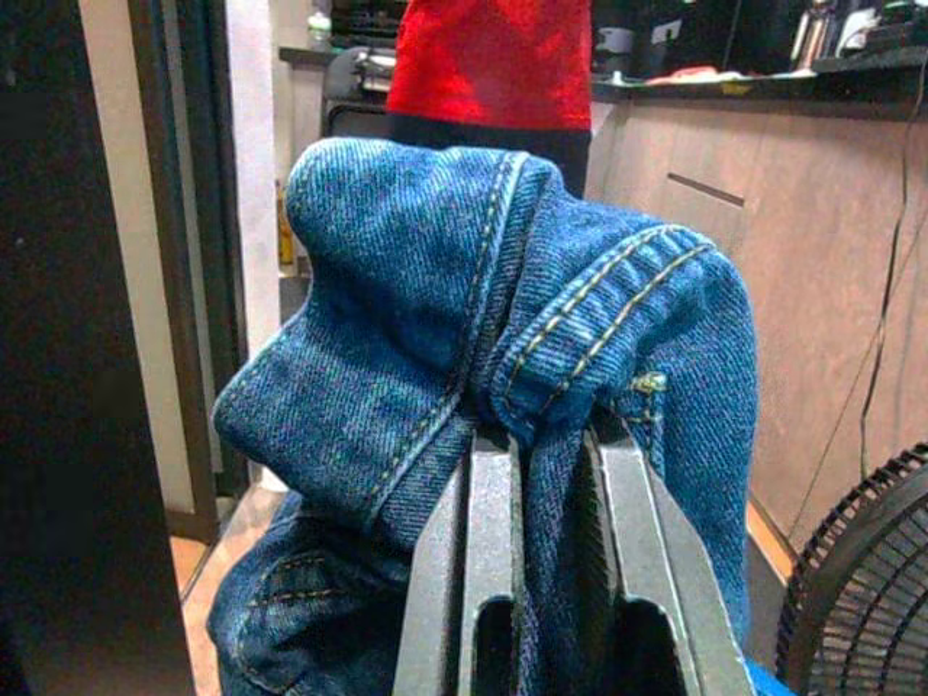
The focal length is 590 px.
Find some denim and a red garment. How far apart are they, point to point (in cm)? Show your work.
Denim: at (479, 293), depth: about 9.3 cm
Red garment: at (498, 64), depth: about 95.4 cm
Offset in the image plane: about 45.5 cm
Depth offset = 95.4 - 9.3 = 86.1 cm
Total distance = sqrt(offset in the image plane^2 + depth offset^2) = sqrt(45.5^2 + 86.1^2) = 97.4 cm
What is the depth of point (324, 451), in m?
0.10
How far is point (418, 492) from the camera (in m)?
0.10
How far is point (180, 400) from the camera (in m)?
0.88
